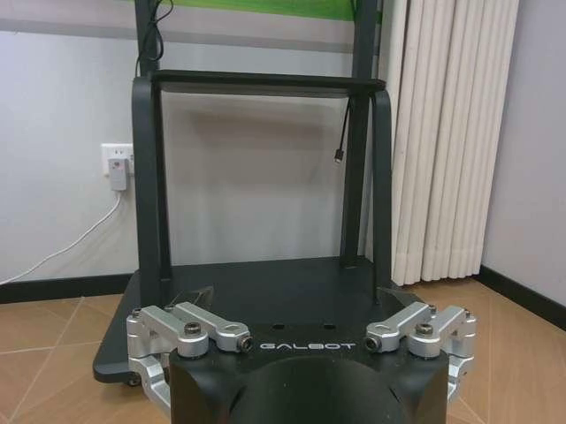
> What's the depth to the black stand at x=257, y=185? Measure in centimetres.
Approximately 103.3 cm.
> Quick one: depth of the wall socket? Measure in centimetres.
Approximately 90.6 cm.
